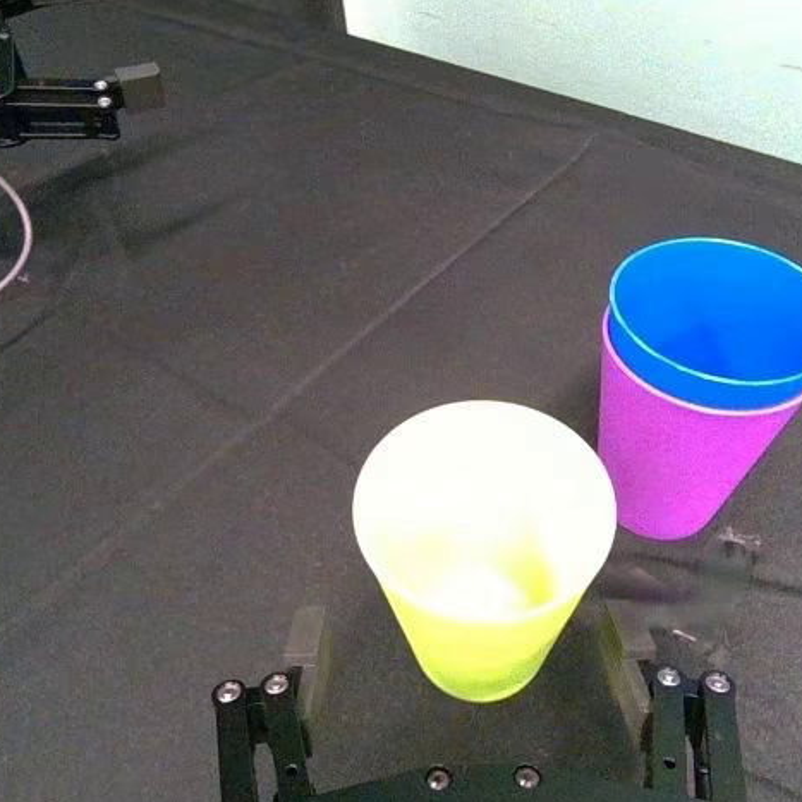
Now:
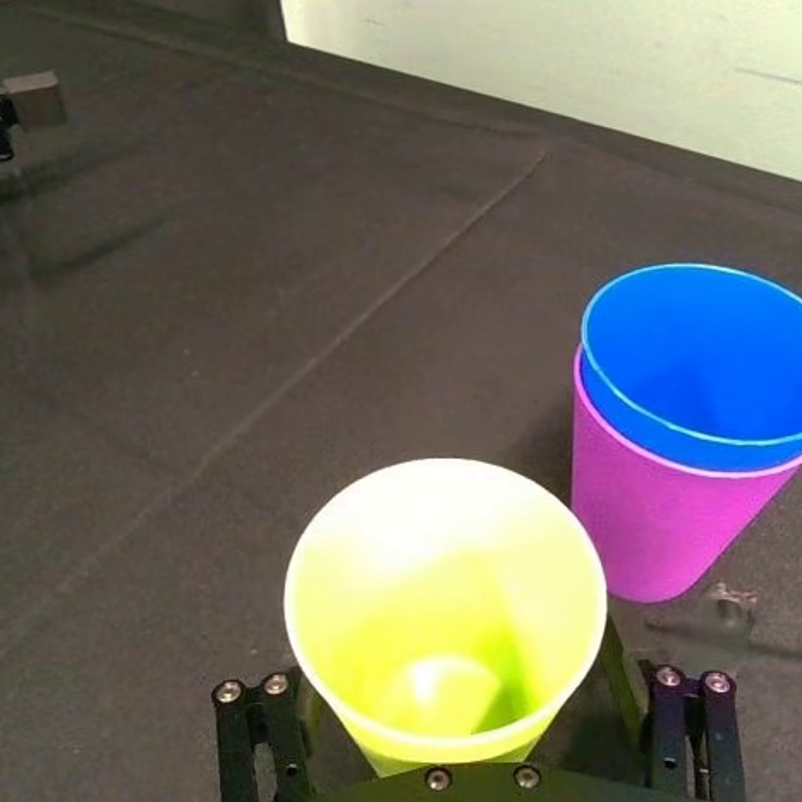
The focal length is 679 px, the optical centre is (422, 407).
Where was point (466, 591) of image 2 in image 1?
[504, 505]
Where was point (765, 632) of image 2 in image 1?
[766, 569]
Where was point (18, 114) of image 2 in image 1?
[125, 99]
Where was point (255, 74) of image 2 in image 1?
[319, 65]
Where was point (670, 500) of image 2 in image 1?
[681, 435]
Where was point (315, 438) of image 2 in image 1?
[372, 391]
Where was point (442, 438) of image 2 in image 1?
[485, 395]
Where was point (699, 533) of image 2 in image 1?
[708, 468]
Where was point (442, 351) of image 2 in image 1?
[487, 320]
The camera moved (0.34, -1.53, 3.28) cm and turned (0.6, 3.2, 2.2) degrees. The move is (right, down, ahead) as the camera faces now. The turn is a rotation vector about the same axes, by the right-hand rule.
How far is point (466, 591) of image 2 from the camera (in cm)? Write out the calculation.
Match in image 1: (504, 505)
Lens distortion: small
Without the rotation = (504, 505) rotated by (-0.6, -3.2, -2.2) degrees = (470, 509)
Disparity in y = 509 - 591 = -82 px
Pixels from centre = 509 - 407 = 102 px
Depth = (focal length * move down - pixels from centre * move ahead) / disparity = (679 * (-1.53) - 102 * 3.28) / (-82) = (-1038.87 - 334.56) / (-82) = -1373.43 / (-82) = 16.7 cm
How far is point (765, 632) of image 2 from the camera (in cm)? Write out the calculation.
Match in image 1: (766, 569)
Lens distortion: small
Without the rotation = (766, 569) rotated by (-0.6, -3.2, -2.2) degrees = (726, 560)
Disparity in y = 560 - 632 = -72 px
Pixels from centre = 560 - 407 = 153 px
Depth = (focal length * move down - pixels from centre * move ahead) / disparity = (679 * (-1.53) - 153 * 3.28) / (-72) = (-1038.87 - 501.84) / (-72) = -1540.71 / (-72) = 21.4 cm
